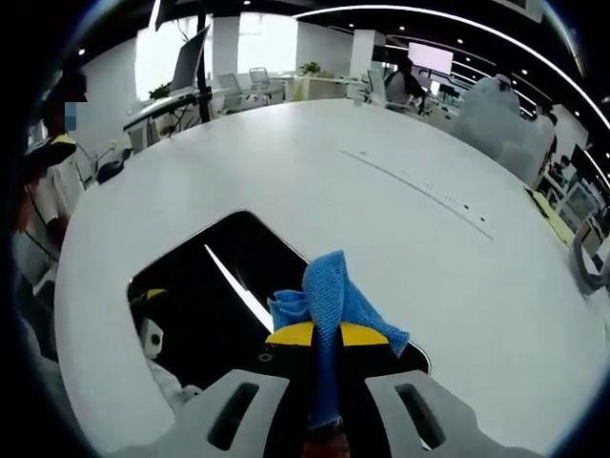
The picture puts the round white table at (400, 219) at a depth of 22 centimetres.
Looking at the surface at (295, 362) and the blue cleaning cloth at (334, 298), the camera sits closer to the surface at (295, 362).
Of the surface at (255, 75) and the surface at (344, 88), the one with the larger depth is the surface at (344, 88).
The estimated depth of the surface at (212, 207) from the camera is 21 centimetres.
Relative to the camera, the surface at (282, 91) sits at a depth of 345 centimetres.
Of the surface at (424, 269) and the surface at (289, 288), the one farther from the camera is the surface at (424, 269).
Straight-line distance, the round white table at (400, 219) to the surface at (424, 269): 7 centimetres.
